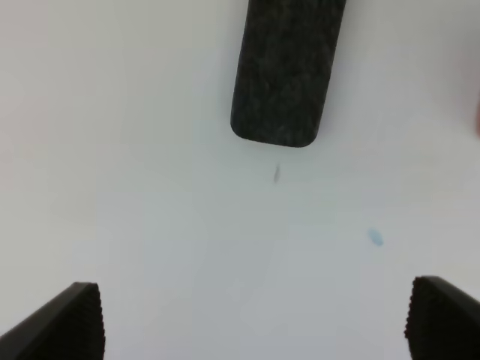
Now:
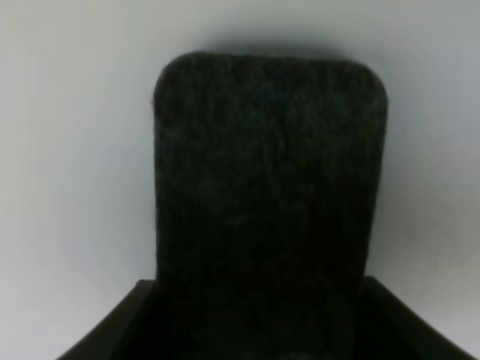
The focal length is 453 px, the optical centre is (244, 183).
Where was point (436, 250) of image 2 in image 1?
[370, 40]
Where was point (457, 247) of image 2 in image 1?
[380, 39]
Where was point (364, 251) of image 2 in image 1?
[336, 20]
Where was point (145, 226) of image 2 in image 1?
[231, 18]
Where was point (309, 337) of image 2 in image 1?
[307, 63]
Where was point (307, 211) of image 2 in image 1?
out of view
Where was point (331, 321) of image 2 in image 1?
[318, 55]
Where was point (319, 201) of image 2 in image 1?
out of view
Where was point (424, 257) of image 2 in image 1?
[365, 44]
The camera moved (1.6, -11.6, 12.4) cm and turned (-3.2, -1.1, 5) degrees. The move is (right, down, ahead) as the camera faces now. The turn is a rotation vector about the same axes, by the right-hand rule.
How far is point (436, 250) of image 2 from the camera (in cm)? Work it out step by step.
In image 1: (370, 40)
Lens distortion: small
With the camera's turn undone = (370, 40) rotated by (3.2, 1.1, -5) degrees = (368, 0)
Parallax in y = 0 - 250 = -250 px
Pixels from centre = 0 - 183 = -183 px
Depth = (focal length × move down - pixels from centre × move ahead) / parallax = (453 × (-11.6) - (-183) × 12.4) / (-250) = (-5254.8 - (-2269.2)) / (-250) = -2985.6 / (-250) = 11.9 cm
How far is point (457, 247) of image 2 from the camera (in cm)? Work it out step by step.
In image 1: (380, 39)
Lens distortion: small
With the camera's turn undone = (380, 39) rotated by (3.2, 1.1, -5) degrees = (378, -2)
Parallax in y = -2 - 247 = -249 px
Pixels from centre = -2 - 183 = -185 px
Depth = (focal length × move down - pixels from centre × move ahead) / parallax = (453 × (-11.6) - (-185) × 12.4) / (-249) = (-5254.8 - (-2294)) / (-249) = -2960.8 / (-249) = 11.9 cm
